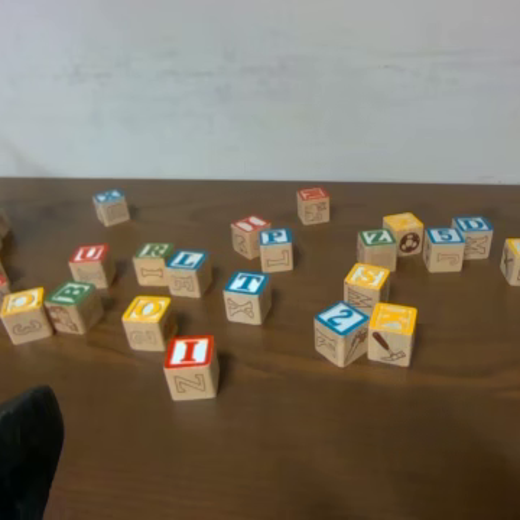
Question: Quick check: width of the J-marked block at pixel x=341, y=324 (cm)?
Answer: 3.6 centimeters.

